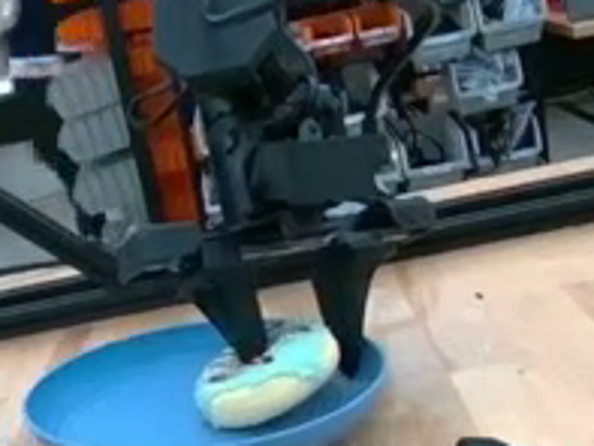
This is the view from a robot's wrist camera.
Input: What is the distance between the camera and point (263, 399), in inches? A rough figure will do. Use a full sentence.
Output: Point (263, 399) appears at a camera distance of 19 in.
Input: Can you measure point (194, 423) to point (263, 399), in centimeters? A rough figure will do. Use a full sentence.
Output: Point (263, 399) lies at a distance from point (194, 423) of about 5 cm.
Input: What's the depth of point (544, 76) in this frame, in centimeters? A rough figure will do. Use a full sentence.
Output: From the lens, point (544, 76) is about 243 cm away.
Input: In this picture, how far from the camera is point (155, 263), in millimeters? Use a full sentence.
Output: The z-distance from the camera to point (155, 263) is 508 mm.
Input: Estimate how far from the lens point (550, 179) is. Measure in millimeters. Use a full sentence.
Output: In this image, the depth of point (550, 179) is roughly 838 mm.
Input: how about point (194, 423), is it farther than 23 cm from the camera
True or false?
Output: True.
